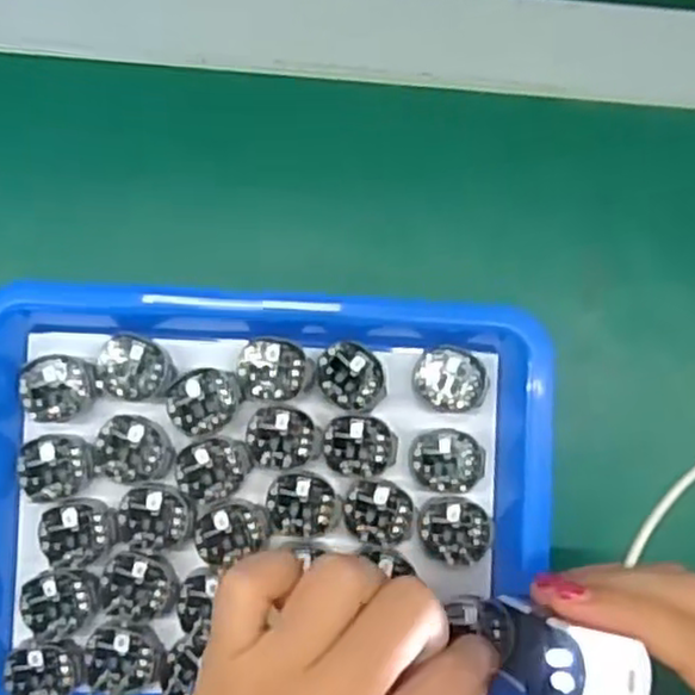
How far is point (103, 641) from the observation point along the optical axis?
312 millimetres

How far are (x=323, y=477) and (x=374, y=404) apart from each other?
0.113 feet

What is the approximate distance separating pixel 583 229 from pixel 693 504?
0.420 ft

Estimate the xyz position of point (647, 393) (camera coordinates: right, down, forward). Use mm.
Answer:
(126, 19, 344)

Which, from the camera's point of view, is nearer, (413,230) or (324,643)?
(324,643)

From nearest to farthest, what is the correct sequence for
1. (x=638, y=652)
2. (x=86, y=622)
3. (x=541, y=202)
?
(x=638, y=652), (x=86, y=622), (x=541, y=202)

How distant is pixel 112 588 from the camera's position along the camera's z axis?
313 mm

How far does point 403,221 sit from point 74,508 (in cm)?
17.4

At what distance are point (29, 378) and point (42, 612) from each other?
88 millimetres

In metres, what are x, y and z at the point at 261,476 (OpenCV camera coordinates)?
(-0.033, 0.050, 0.319)

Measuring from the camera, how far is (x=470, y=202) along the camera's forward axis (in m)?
0.34

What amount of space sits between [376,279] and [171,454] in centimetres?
10.9

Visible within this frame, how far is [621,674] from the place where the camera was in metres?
0.23

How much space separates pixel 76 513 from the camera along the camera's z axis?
1.029 ft

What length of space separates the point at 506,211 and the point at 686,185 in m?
0.08

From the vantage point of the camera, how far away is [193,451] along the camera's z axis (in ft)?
1.04

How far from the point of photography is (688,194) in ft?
1.15

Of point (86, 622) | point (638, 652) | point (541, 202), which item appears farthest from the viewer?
point (541, 202)

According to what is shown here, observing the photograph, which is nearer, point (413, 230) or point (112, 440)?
point (112, 440)

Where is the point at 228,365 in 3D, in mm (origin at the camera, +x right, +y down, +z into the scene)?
(-46, 7, 321)

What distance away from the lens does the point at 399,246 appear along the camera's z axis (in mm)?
346

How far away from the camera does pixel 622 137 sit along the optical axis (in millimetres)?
347

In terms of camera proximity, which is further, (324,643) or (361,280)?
(361,280)
